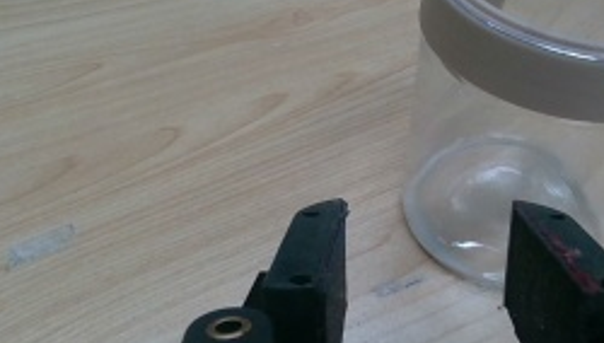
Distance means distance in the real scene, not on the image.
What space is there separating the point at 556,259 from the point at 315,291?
38 millimetres

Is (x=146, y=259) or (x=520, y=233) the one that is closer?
(x=520, y=233)

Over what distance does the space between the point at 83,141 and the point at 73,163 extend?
0.013 meters

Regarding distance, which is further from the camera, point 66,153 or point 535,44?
point 66,153

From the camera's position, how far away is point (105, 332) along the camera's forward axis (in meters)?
0.171

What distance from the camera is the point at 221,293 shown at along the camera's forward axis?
0.584 feet

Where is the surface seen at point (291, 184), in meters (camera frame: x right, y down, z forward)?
(-0.004, 0.006, 0.211)

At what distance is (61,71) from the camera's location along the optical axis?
10.65 inches

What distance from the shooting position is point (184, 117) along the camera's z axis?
243 mm

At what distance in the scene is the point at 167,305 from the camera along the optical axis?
176 mm

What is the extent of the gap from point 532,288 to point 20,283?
6.59 inches

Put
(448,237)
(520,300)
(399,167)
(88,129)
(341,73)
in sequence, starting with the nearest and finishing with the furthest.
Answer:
(520,300)
(448,237)
(399,167)
(88,129)
(341,73)

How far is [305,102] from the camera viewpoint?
9.71 inches

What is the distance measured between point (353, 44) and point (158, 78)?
0.322ft

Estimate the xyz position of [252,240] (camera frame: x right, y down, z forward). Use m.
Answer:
(-0.017, 0.025, 0.193)

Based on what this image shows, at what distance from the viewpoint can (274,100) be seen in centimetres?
24.9

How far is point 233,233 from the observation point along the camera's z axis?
196 millimetres

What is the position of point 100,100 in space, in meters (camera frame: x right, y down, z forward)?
(-0.089, -0.031, 0.254)

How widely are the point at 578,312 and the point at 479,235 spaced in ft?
0.376

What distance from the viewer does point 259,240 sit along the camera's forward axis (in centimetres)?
19.3

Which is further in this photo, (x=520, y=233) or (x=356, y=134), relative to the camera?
(x=356, y=134)

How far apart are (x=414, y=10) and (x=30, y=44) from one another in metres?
0.200

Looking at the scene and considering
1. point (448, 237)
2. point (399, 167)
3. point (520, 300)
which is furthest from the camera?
point (399, 167)
